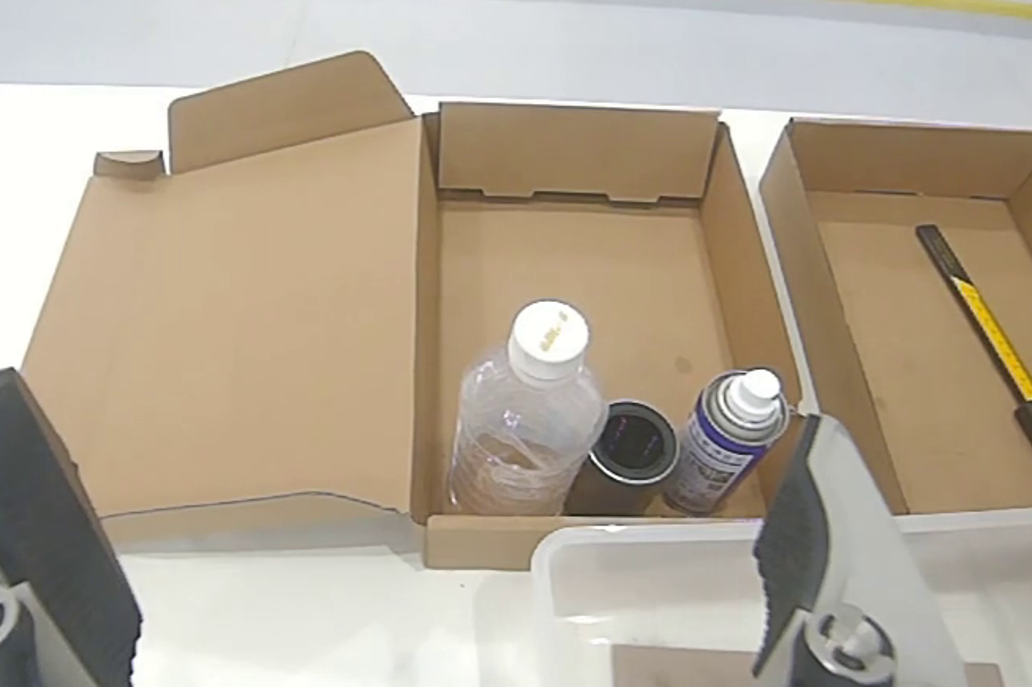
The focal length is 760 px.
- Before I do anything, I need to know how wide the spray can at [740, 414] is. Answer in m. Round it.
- 0.04 meters
